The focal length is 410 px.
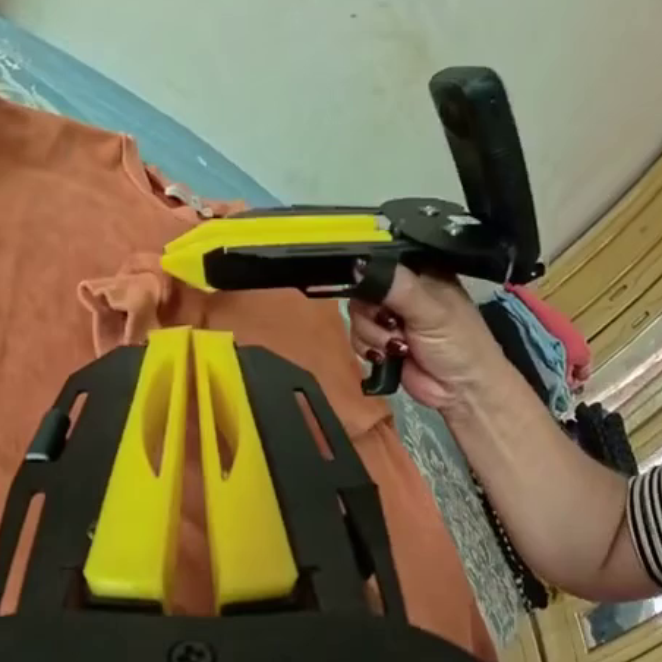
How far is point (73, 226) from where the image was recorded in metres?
0.41

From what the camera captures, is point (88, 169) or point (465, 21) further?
point (465, 21)

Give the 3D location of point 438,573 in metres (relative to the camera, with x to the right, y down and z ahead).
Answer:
(0.191, 0.363, 0.585)

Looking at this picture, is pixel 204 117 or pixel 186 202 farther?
pixel 204 117

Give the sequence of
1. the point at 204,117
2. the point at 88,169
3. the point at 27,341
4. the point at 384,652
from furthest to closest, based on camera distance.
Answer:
the point at 204,117 > the point at 88,169 > the point at 27,341 > the point at 384,652

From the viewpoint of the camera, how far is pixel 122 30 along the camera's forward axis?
2.752ft

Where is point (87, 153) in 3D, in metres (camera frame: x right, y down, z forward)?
(-0.352, -0.283, 0.519)

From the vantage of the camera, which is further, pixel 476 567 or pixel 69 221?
pixel 476 567

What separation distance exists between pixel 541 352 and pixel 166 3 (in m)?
1.87

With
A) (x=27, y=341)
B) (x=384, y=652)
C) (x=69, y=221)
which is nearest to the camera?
(x=384, y=652)

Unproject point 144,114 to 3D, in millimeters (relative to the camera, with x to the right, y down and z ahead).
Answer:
(-437, -565, 896)

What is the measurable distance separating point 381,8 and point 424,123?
18.46 inches

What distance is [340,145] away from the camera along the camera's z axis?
1.41 metres

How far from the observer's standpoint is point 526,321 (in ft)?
6.13

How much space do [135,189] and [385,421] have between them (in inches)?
23.26

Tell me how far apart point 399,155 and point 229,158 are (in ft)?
2.17

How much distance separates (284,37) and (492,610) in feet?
5.07

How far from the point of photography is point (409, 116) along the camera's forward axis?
143.6cm

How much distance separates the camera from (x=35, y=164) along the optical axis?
41.1 centimetres

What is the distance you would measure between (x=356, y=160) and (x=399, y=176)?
0.22 meters

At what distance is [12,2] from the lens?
62.9 cm

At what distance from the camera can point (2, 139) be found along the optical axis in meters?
0.37

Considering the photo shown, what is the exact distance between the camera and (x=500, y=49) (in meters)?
1.36
